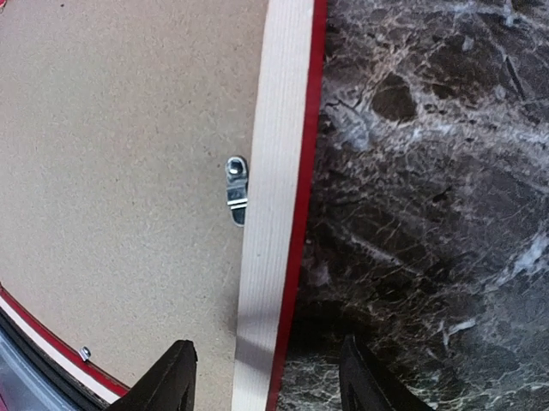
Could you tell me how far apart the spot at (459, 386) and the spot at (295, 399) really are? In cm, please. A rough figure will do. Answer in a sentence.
Between the spot at (459, 386) and the spot at (295, 399), the distance is 7 cm.
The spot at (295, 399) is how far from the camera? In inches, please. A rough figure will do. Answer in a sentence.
Along the camera's viewing axis, the spot at (295, 399) is 5 in out.
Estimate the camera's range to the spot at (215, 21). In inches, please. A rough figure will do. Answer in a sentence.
Measured from the camera, the spot at (215, 21) is 4 in away.
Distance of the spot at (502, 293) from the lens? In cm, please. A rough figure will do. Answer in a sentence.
The camera sees the spot at (502, 293) at a depth of 8 cm.
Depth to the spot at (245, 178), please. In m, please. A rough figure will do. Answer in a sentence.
The spot at (245, 178) is at a depth of 0.10 m.
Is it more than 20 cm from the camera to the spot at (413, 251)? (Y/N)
N.
